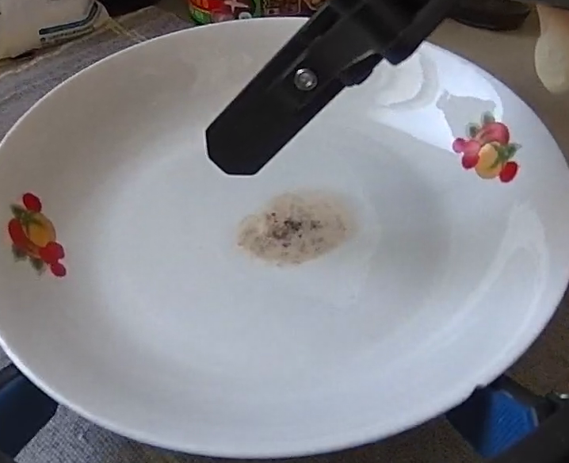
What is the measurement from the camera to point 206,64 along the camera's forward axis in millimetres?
218

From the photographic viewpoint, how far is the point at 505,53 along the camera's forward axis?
0.322 meters

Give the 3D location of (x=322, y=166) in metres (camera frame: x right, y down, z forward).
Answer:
(0.013, -0.022, 0.203)

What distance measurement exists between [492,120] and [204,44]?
0.110 metres

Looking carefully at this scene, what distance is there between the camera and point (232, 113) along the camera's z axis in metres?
0.149

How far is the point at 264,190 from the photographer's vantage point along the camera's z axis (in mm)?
196

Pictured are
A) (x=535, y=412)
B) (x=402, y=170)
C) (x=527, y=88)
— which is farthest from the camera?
(x=527, y=88)

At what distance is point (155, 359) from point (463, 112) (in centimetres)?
12.8

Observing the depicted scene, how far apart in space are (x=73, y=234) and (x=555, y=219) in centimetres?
14.1

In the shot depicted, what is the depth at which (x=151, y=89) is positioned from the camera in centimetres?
21.1

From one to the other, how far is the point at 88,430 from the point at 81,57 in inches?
9.11

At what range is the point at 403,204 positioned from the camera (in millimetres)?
190

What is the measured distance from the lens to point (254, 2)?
314 mm

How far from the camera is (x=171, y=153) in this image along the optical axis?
207 millimetres

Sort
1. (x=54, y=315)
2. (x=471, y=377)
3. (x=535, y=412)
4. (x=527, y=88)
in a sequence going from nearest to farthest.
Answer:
(x=535, y=412)
(x=471, y=377)
(x=54, y=315)
(x=527, y=88)

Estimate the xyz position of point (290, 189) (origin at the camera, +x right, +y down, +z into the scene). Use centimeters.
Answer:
(0.2, -1.4, 19.5)

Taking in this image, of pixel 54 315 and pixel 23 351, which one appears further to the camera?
pixel 54 315

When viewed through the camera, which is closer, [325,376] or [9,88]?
[325,376]

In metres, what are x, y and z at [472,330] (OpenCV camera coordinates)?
(0.047, 0.025, 0.143)

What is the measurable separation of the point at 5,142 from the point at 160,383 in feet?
0.305

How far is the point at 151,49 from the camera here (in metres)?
0.212

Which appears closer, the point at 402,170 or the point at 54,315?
the point at 54,315

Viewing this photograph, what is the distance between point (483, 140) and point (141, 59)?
12.6 centimetres
